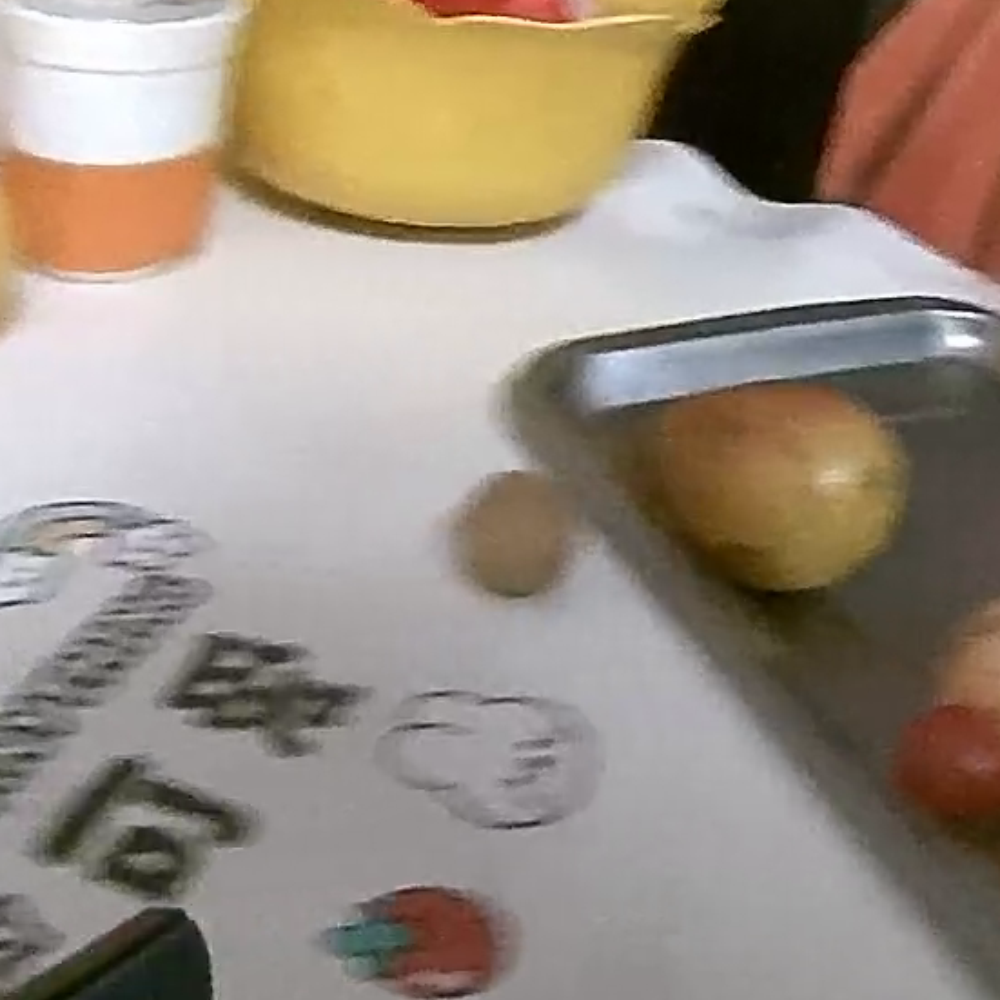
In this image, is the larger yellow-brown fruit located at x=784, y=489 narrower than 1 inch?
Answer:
no
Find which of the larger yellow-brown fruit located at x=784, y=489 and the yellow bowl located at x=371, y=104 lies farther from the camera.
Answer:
the yellow bowl
